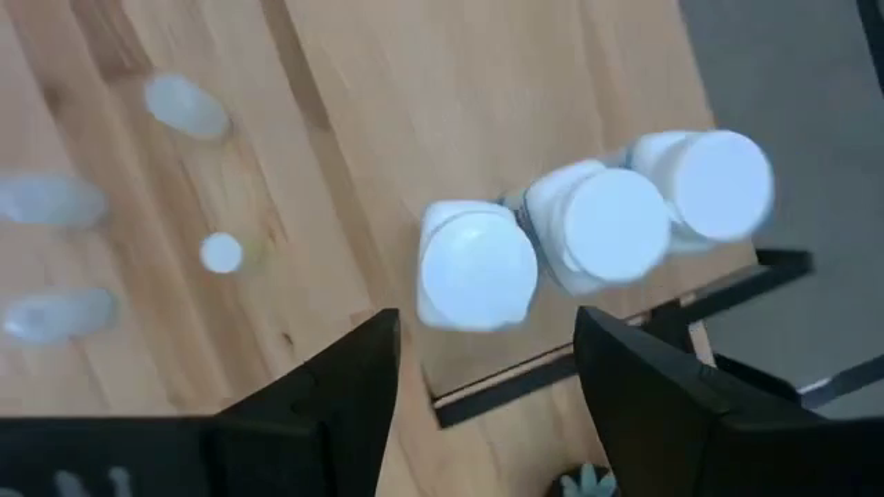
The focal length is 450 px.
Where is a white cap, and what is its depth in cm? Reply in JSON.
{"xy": [612, 222], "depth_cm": 16.2}
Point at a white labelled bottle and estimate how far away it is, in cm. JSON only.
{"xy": [53, 199], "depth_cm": 28.9}
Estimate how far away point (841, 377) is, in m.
1.338
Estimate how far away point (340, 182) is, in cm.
36.5
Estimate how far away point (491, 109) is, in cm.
23.0
